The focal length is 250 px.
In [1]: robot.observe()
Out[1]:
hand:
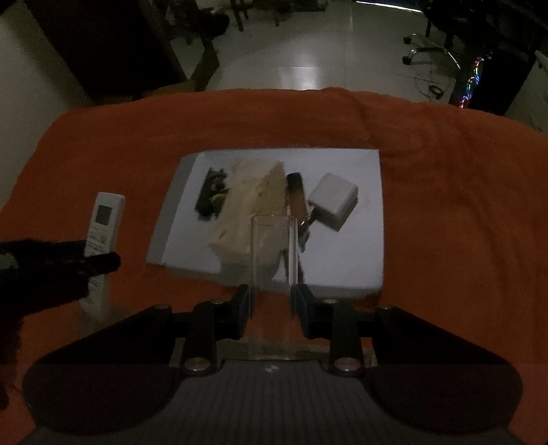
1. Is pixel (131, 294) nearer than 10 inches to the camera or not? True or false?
False.
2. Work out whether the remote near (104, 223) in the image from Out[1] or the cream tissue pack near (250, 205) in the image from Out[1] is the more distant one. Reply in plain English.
I'd go with the cream tissue pack.
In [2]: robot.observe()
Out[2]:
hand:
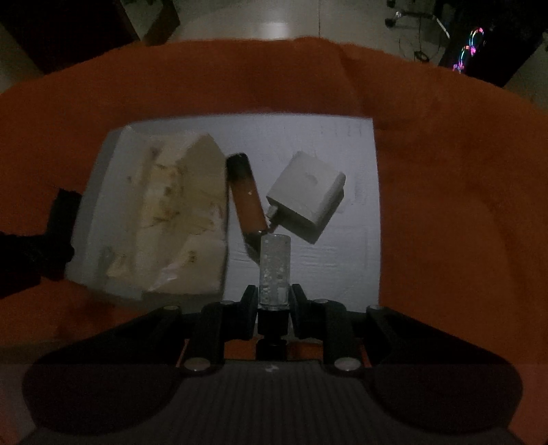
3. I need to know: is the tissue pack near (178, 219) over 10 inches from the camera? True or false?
False.
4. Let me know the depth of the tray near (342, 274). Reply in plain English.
9.8 inches from the camera.
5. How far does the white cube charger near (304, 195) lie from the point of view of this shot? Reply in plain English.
The camera is 9.6 inches from the white cube charger near (304, 195).
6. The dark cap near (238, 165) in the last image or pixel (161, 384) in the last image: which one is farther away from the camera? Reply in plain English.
Farther: the dark cap near (238, 165) in the last image
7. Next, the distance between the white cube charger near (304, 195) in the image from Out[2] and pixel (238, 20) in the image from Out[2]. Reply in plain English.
Roughly 55.9 inches in a straight line.
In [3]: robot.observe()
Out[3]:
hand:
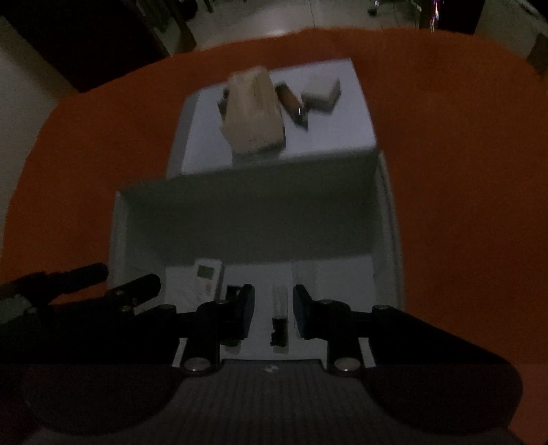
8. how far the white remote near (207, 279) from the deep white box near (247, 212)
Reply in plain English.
It comes to 4.9 inches.
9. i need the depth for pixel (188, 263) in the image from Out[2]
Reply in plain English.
7.8 inches or so.
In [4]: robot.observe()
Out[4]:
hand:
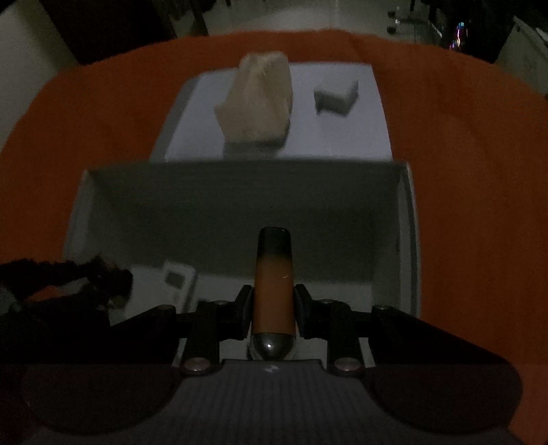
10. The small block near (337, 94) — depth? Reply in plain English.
Roughly 13.9 inches from the viewpoint.
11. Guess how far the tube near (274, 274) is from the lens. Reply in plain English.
Somewhere near 5.0 inches.
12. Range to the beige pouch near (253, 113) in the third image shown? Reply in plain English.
14.1 inches.
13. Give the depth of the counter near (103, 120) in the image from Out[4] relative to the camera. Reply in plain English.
I'd say 18.8 inches.
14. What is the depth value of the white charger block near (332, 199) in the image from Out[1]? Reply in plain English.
14.5 inches from the camera.
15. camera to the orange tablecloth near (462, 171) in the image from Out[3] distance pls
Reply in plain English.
14.0 inches or so.
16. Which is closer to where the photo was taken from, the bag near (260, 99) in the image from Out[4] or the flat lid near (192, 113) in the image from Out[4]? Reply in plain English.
The bag is closer.
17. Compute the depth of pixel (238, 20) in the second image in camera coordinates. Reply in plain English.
I'd say 41.2 inches.
